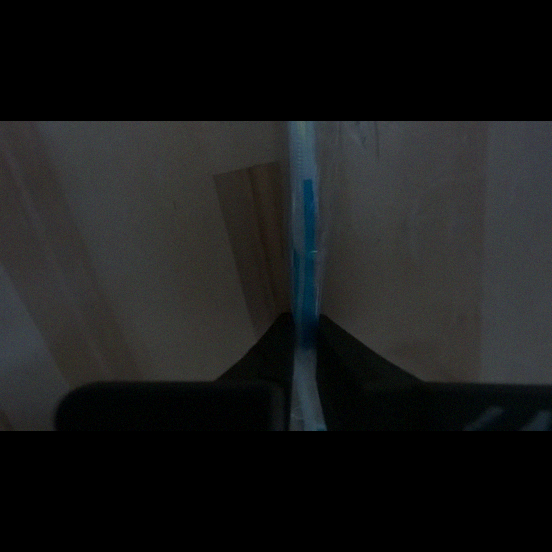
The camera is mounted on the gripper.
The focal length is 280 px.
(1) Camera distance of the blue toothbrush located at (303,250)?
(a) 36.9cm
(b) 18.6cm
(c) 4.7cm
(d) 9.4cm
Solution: (d) 9.4cm
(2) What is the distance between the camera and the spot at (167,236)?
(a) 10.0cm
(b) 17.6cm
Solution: (a) 10.0cm
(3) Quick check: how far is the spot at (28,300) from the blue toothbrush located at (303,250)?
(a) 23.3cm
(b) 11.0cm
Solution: (b) 11.0cm
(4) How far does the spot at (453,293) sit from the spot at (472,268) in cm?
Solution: 1.1cm.
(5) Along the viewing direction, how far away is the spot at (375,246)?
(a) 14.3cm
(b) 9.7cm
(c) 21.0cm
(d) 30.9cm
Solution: (b) 9.7cm
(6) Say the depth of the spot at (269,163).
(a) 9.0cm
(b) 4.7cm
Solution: (a) 9.0cm
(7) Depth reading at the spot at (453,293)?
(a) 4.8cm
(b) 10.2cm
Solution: (b) 10.2cm
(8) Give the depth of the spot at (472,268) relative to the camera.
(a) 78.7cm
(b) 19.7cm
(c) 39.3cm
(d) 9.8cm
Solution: (d) 9.8cm
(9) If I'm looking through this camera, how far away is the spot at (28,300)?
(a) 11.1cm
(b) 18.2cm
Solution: (a) 11.1cm
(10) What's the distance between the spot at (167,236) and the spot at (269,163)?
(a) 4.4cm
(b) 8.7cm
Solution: (a) 4.4cm
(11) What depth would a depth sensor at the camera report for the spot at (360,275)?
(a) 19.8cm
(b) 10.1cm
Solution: (b) 10.1cm
